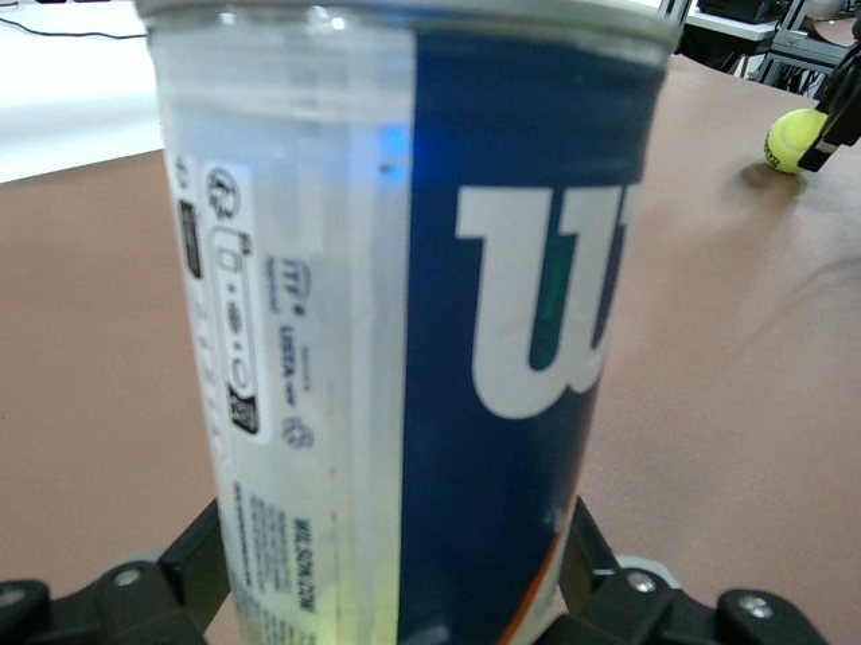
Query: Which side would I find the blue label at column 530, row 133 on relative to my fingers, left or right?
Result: right
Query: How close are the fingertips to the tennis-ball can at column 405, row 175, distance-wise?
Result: about 12.2 cm
